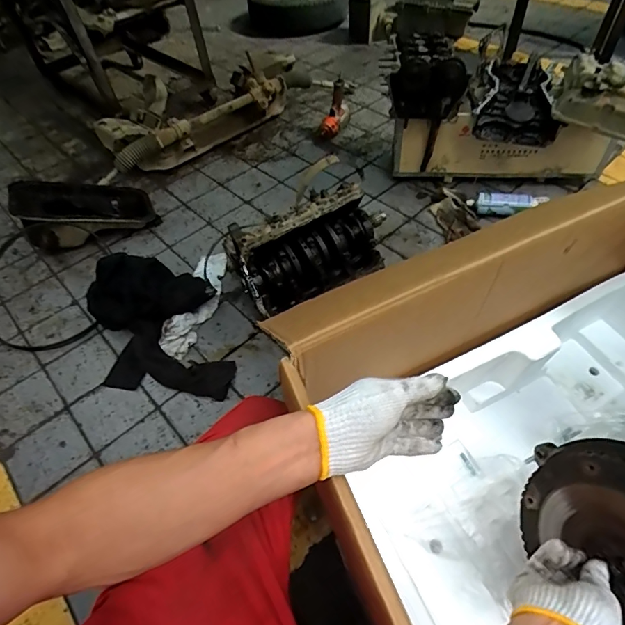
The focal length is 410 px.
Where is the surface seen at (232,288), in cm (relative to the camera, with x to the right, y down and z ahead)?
(-22.7, -6.9, 118.2)

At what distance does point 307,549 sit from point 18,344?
3.001 feet

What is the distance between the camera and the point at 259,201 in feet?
4.644

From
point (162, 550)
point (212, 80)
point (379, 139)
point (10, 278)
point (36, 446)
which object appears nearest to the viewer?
point (162, 550)

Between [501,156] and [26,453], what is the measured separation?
1.529 meters

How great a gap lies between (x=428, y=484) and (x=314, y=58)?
83.44 inches

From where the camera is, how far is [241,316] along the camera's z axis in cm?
110.0

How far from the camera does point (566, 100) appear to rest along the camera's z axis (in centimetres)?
107.5

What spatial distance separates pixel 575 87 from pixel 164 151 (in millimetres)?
1291

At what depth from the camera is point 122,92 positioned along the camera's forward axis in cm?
200.1

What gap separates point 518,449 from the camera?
87.2 centimetres

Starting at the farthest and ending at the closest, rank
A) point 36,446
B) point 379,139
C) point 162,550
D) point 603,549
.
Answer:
point 379,139 → point 36,446 → point 603,549 → point 162,550

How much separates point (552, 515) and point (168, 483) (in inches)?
18.81

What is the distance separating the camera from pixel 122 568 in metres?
0.342

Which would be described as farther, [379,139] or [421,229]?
[379,139]

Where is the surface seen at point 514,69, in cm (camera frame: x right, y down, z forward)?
(64.3, -77.1, 131.7)

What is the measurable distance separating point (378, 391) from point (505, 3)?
267.5 centimetres

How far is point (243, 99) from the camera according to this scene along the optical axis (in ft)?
5.145

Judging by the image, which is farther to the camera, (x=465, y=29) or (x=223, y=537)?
(x=465, y=29)

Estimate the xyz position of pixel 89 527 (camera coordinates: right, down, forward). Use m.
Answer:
(-0.178, 0.172, 0.331)

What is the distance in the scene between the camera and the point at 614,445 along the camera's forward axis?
48.2 centimetres

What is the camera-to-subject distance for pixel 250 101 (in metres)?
1.593

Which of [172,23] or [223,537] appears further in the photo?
[172,23]
